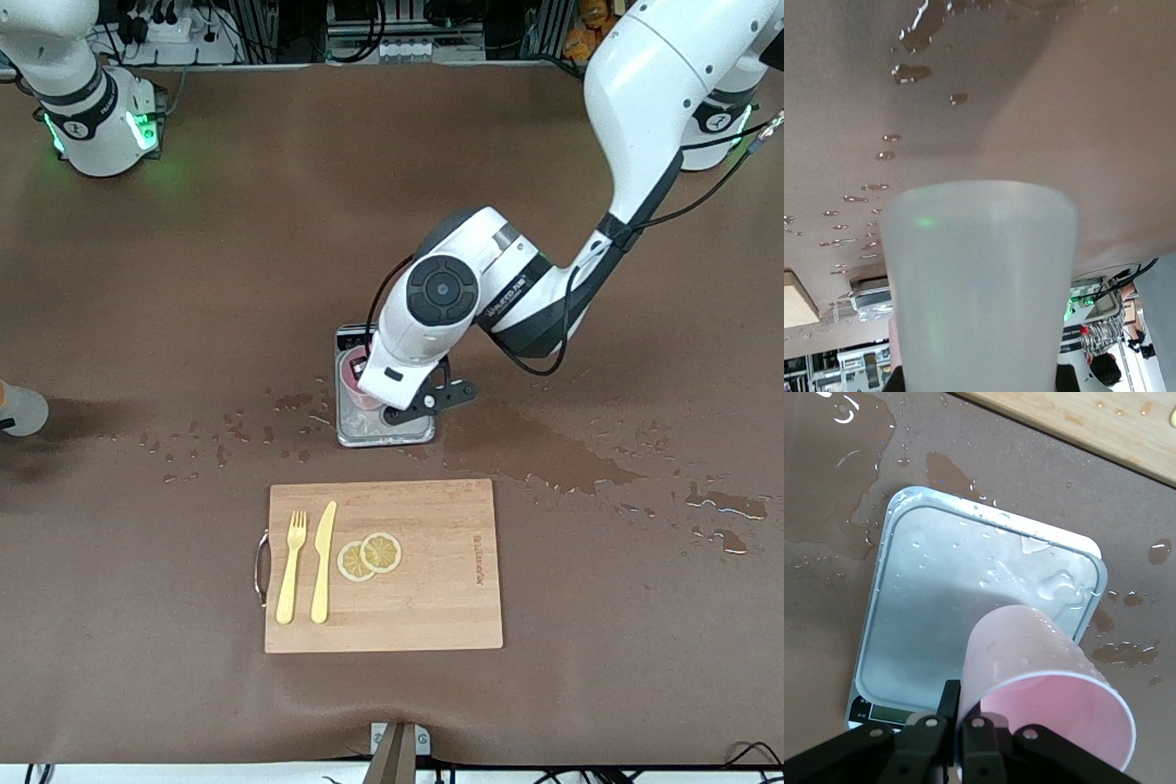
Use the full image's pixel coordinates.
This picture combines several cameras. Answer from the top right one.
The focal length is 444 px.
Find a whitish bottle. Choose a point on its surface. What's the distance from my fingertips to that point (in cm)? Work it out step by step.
Where the fingertips would meet: pixel (985, 383), depth ≈ 16.4 cm
Whitish bottle: pixel (977, 312), depth ≈ 12.6 cm
Ahead = object depth − fingertip depth = 12.6 − 16.4 = -3.8 cm
Right of the fingertips ≈ 0.0 cm
Down from the fingertips ≈ -3.4 cm
Distance = √(ahead² + right² + down²) = √((-3.8)² + 0.0² + (-3.4)²) = 5.1 cm
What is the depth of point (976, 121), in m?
0.26
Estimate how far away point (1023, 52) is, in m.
0.20
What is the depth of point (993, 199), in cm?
12.7
